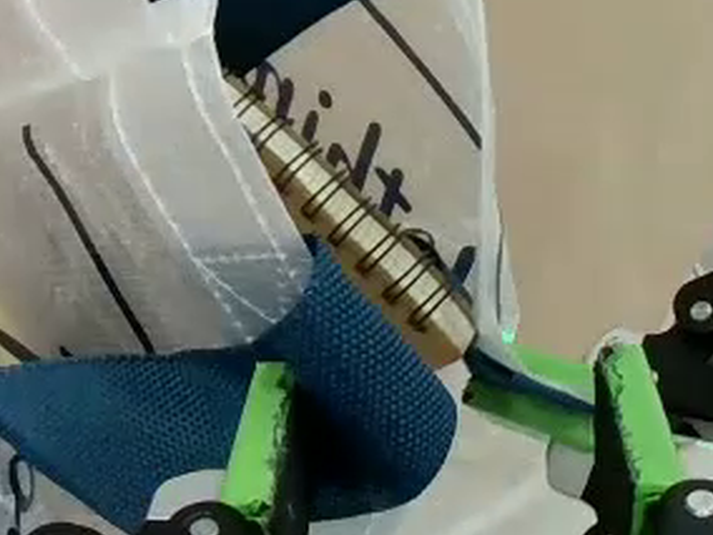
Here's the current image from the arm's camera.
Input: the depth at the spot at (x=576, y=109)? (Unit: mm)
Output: 553
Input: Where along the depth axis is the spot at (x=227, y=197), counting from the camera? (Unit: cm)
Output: 14.2
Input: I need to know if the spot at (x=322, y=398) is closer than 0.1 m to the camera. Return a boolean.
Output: False
